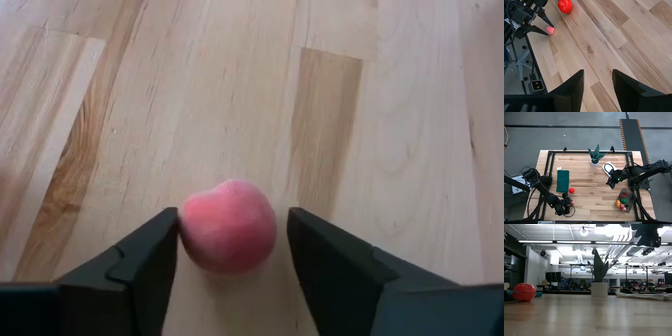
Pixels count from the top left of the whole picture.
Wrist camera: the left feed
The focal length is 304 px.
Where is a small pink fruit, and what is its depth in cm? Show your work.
Pixel: (228, 225)
Edge pixels: (185, 248), (273, 210)
Size in pixels = √((273 - 185)² + (248 - 210)²) = 96 px
Actual size ≈ 3.4 cm
Distance = focal length · actual size / size in pixels = 304 · 3.4 / 96 = 10.8 cm
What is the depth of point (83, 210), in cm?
13.2
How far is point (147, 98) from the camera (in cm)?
15.3
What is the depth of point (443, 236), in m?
0.143
